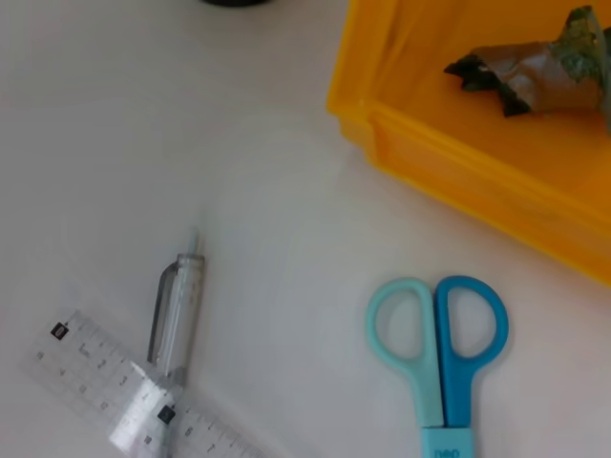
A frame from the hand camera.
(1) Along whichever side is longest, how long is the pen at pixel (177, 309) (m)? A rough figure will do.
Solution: 0.05 m
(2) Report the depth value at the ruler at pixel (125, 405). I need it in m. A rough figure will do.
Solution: 0.22 m
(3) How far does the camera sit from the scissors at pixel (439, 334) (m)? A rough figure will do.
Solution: 0.22 m
